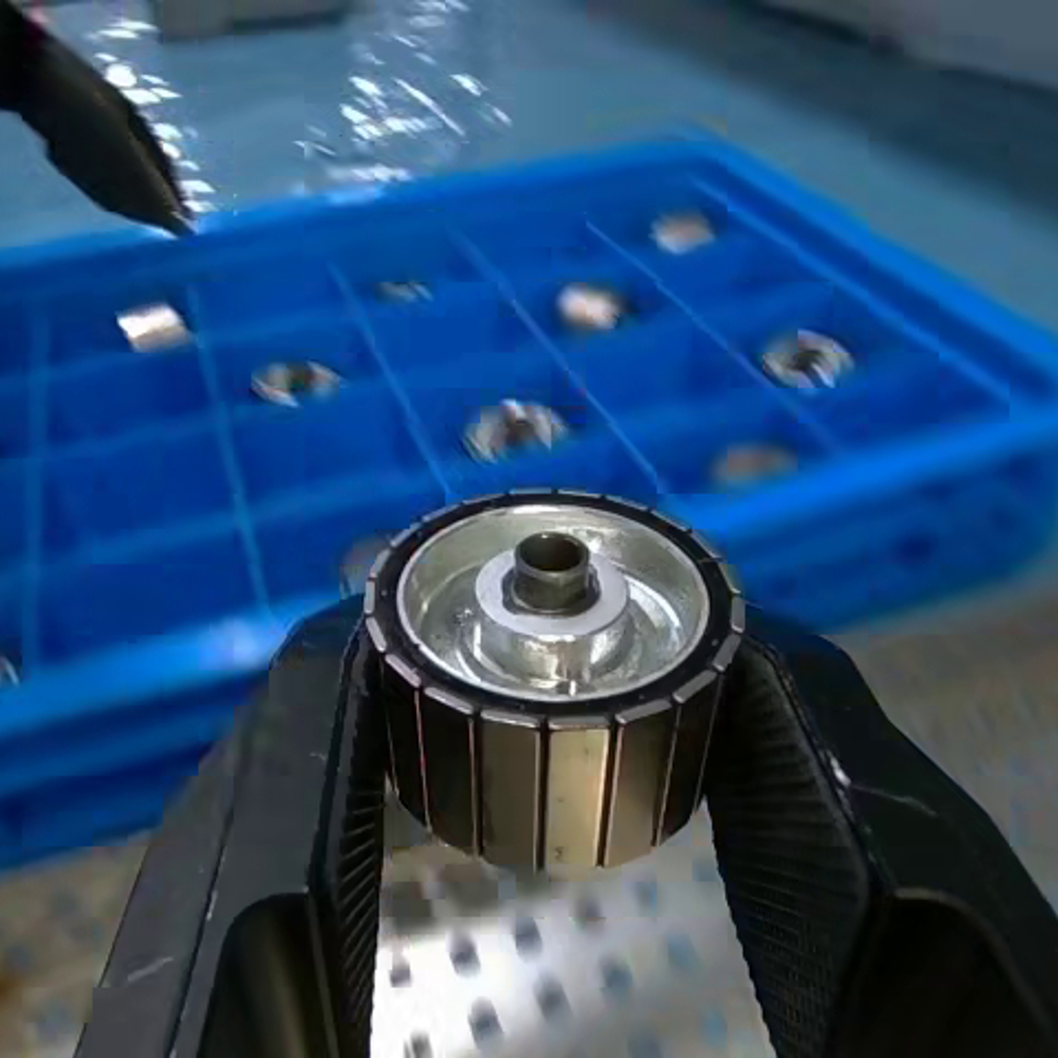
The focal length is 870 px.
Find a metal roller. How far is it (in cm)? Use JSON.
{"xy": [556, 633], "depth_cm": 7.6}
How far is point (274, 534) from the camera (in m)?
0.240
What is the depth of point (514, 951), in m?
0.183
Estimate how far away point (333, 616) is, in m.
0.086
